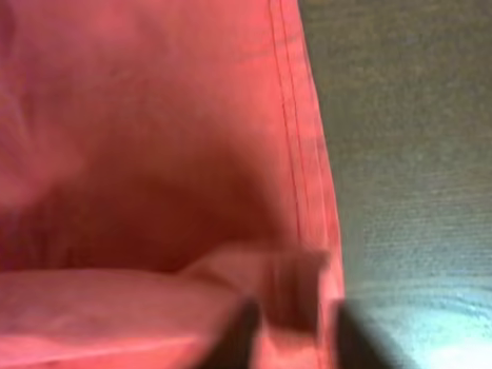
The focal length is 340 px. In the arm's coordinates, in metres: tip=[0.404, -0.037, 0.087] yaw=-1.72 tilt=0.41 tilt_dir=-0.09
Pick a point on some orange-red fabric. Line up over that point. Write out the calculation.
Orange-red fabric: at (146, 205)
Spot straight below the gripper: (298, 248)
Offset right in the picture ≈ -0.086 m
Offset up in the picture ≈ 0.022 m
Picture right, in the arm's axes = (cos(yaw), sin(yaw)) = (cos(-1.72), sin(-1.72)) = (-0.149, -0.989)
Picture up, in the arm's axes = (-sin(yaw), cos(yaw)) = (0.989, -0.149)
Move = offset right · picture right + offset up · picture up = -0.086 · (-0.149, -0.989) + 0.022 · (0.989, -0.149) = (0.035, 0.082) m
Target = tip + move = (0.404, -0.037) + (0.035, 0.082) = (0.439, 0.045) m
Length of the move = √(0.035² + 0.082²) = 0.089 m
Lined up before the move (within 0.02 m)? 0.089 ≥ 0.02, so no
